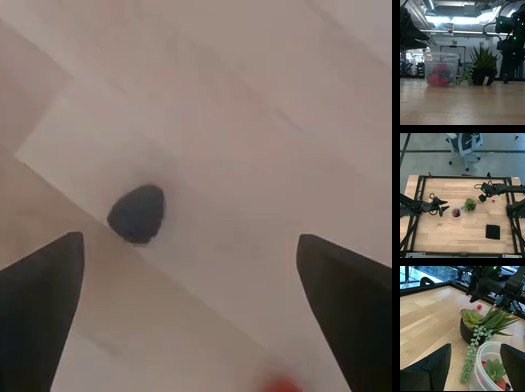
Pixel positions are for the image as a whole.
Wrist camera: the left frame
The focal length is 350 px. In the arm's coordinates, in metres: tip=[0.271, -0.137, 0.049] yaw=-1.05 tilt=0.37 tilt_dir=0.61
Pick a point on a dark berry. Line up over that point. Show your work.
Dark berry: at (137, 213)
Going straight down, the gripper lands at: (188, 235)
Offset right in the picture ≈ -0.024 m
Offset up in the picture ≈ 0.011 m
Picture right, in the arm's axes = (cos(yaw), sin(yaw)) = (cos(-1.05), sin(-1.05)) = (0.498, -0.867)
Picture up, in the arm's axes = (-sin(yaw), cos(yaw)) = (0.867, 0.498)
Move = offset right · picture right + offset up · picture up = -0.024 · (0.498, -0.867) + 0.011 · (0.867, 0.498) = (-0.002, 0.026) m
Goal = tip + move = (0.271, -0.137) + (-0.002, 0.026) = (0.269, -0.111) m
Length of the move = √((-0.002)² + 0.026²) = 0.026 m
Lined up to begin with (within 0.02 m)? 0.026 ≥ 0.02, so no
